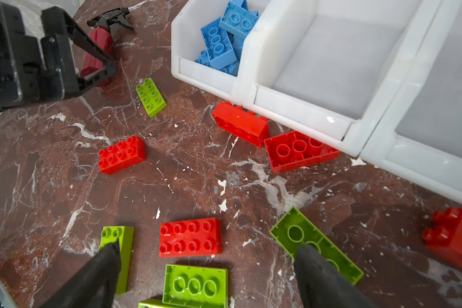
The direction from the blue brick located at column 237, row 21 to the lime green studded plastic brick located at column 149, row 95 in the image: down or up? down
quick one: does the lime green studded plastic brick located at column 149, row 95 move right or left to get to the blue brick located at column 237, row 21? right
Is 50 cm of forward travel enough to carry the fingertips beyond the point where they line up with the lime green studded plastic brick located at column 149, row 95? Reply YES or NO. YES
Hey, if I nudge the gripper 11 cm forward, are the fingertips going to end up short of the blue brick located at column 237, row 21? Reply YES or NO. YES
